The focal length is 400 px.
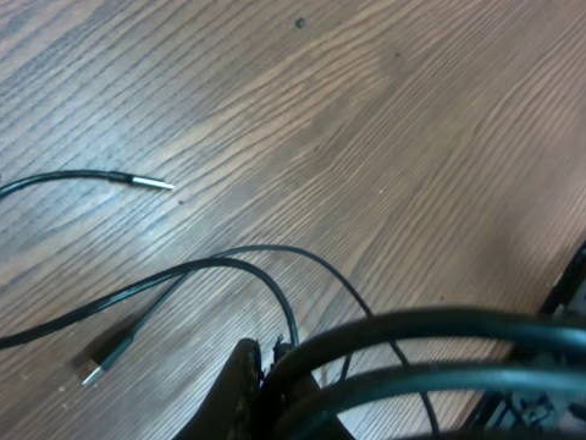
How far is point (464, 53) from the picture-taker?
1.380 ft

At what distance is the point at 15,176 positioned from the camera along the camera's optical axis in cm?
23.7

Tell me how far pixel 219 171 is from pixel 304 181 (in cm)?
7.2

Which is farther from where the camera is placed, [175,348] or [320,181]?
[320,181]

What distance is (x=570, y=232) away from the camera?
47.7cm

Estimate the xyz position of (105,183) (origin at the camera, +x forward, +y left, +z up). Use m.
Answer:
(0.261, 0.126, 0.024)

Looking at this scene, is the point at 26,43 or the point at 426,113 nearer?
the point at 26,43

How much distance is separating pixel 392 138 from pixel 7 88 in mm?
302

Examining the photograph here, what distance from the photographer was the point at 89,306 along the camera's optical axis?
0.822 ft

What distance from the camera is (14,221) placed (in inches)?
9.27

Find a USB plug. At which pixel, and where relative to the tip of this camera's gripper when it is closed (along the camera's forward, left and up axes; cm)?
(95, 366), offset (15.5, 12.2, -6.1)

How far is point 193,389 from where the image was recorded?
0.908 ft

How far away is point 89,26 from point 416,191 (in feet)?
0.983

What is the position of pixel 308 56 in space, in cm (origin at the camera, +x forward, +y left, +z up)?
(33.7, -1.3, 13.8)

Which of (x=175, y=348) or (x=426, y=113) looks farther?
(x=426, y=113)

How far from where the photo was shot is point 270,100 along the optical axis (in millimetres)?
319

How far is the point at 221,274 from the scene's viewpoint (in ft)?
0.957

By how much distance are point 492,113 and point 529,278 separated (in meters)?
0.182
